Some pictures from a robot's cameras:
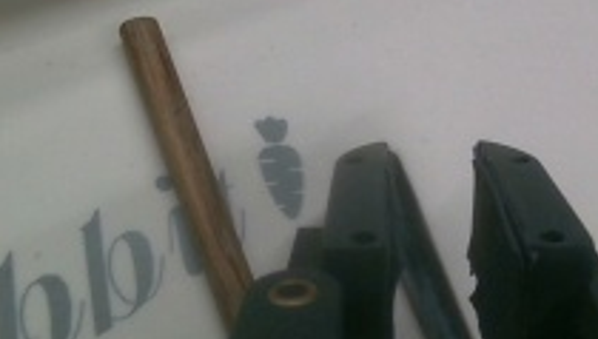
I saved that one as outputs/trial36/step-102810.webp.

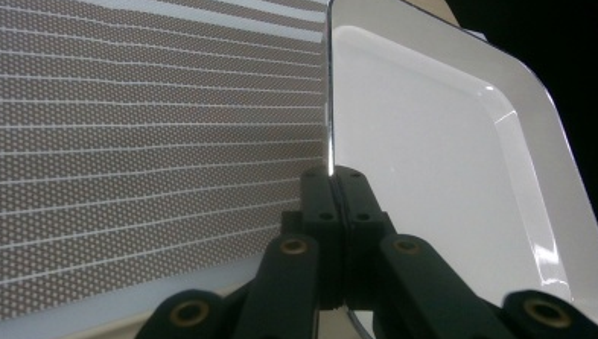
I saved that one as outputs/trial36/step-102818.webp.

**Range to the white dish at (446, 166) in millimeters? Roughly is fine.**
Depth: 174 mm.

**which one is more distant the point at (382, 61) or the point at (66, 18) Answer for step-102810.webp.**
The point at (382, 61) is further away.

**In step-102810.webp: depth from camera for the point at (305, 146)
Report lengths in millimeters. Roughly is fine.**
Depth: 120 mm.

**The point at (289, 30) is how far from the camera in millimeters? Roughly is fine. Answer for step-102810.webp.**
The point at (289, 30) sits about 129 mm away.

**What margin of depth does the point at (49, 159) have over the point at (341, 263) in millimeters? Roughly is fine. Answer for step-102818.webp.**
Depth difference is 60 mm.

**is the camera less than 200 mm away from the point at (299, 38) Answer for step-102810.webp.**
yep

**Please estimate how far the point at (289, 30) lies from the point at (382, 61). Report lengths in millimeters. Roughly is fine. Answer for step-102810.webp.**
I get 22 mm.

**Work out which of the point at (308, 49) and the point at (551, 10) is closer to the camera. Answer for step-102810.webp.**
Going with the point at (308, 49).

